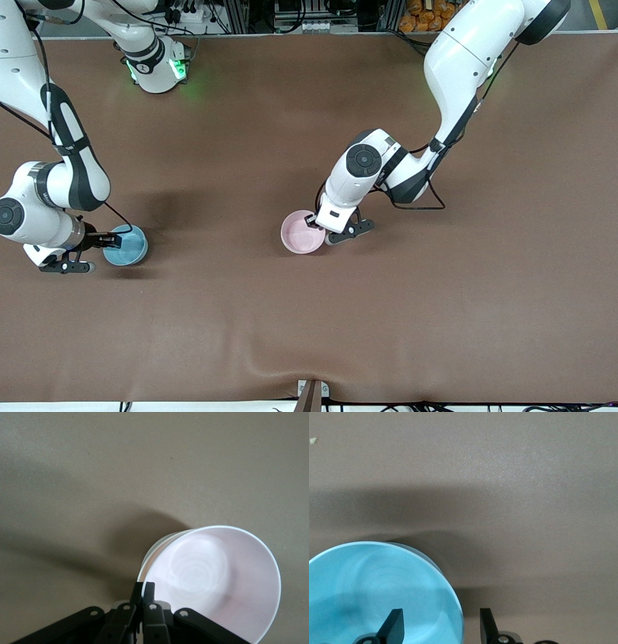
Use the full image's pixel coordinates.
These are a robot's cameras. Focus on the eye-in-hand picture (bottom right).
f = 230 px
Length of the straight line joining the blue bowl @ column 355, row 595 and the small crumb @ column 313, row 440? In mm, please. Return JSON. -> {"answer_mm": 126}
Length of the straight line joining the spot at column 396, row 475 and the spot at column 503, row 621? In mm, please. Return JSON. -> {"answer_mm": 150}
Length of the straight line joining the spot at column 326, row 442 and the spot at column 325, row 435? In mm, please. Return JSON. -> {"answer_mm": 5}
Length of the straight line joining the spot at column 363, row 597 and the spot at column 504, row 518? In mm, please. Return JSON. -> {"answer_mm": 136}
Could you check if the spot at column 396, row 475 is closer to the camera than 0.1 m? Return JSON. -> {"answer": false}
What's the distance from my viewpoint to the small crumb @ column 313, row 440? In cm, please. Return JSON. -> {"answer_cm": 16.7}
